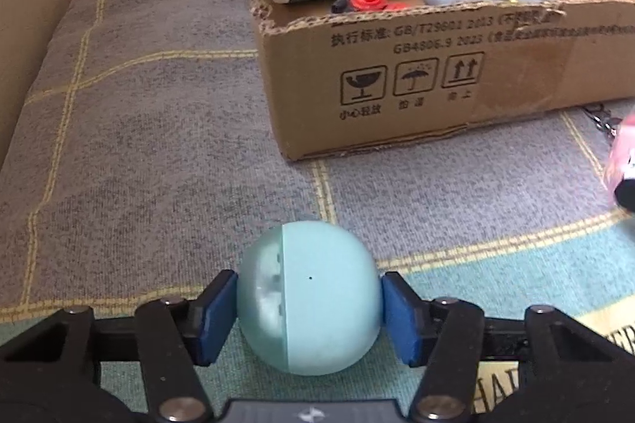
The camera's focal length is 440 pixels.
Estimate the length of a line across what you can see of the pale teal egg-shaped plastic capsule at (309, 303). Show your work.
True size ≈ 5.2 cm
Edges: (309, 220), (309, 376)
Size in the image = 376 - 220 = 156 px
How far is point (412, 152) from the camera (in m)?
0.22
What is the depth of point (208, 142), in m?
0.22
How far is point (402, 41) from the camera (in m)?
0.17
